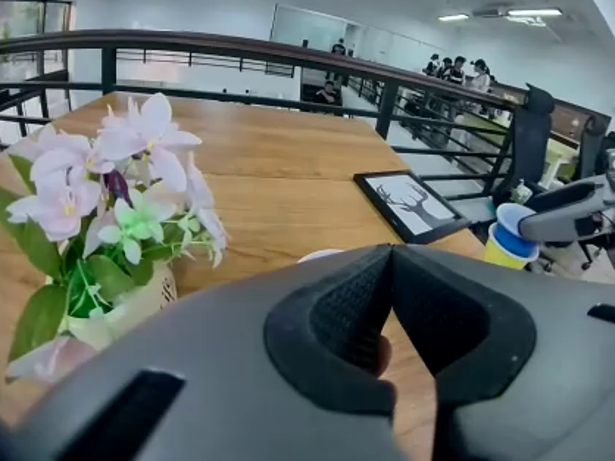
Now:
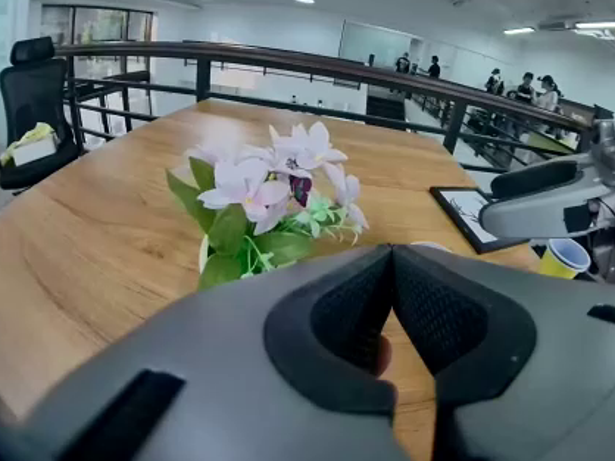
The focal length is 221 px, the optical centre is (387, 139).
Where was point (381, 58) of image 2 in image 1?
[316, 43]
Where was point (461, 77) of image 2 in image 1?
[396, 62]
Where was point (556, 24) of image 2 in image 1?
[490, 11]
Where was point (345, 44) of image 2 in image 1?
[276, 29]
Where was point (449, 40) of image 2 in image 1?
[385, 26]
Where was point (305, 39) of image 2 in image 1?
[233, 24]
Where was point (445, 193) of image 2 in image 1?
[371, 180]
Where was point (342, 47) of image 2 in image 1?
[273, 32]
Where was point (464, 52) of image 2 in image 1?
[400, 38]
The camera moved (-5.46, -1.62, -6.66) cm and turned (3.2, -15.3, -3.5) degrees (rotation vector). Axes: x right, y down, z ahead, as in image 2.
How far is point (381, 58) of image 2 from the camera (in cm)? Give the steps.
Match in image 1: (316, 43)
Lens distortion: too large to triangulate
Estimated depth ≈ 607.7 cm
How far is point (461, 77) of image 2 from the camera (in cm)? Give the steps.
Match in image 1: (396, 62)
Lens distortion: small
With the camera's turn undone = (396, 62) rotated by (-3.2, 15.3, 3.5) degrees = (461, 75)
Shift in y = 75 - 77 = -2 px, too small to triangulate
Estimated depth ≈ 586.8 cm
